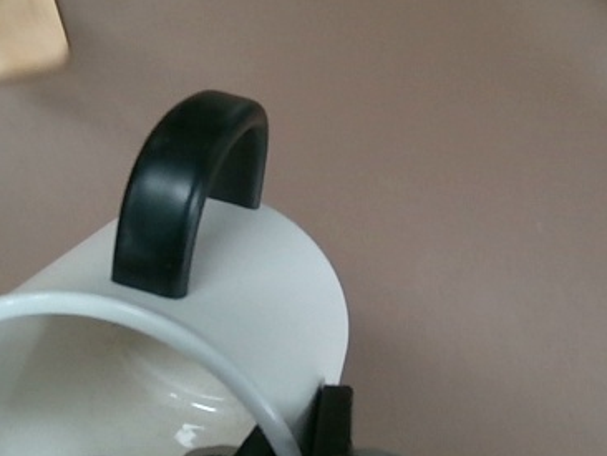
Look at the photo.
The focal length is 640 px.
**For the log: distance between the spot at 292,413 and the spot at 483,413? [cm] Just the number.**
42

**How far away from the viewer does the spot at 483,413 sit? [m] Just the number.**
0.51

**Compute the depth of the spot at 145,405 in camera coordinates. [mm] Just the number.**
213

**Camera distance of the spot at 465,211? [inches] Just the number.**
20

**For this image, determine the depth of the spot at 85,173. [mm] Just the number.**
444

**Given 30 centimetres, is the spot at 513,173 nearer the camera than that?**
Nope.

